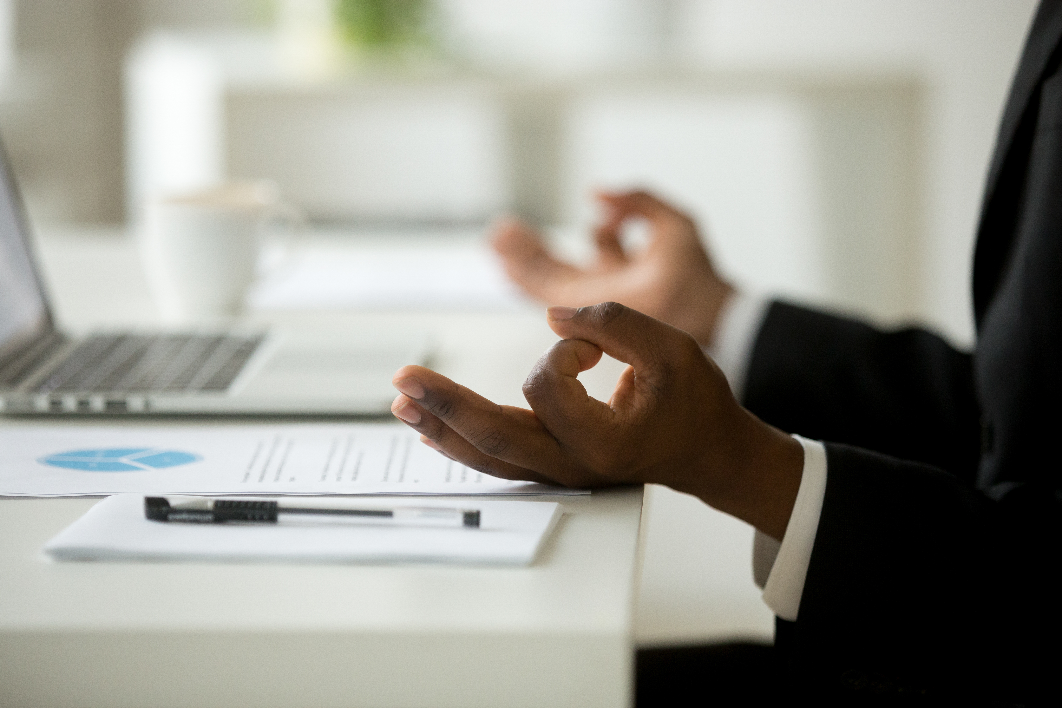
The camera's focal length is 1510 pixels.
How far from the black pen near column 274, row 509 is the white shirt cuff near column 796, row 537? ~0.234 metres.
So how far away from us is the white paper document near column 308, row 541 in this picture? ~0.582 metres.
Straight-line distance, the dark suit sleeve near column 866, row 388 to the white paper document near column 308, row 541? ~0.511 metres.
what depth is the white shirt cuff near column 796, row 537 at ~0.675 metres.
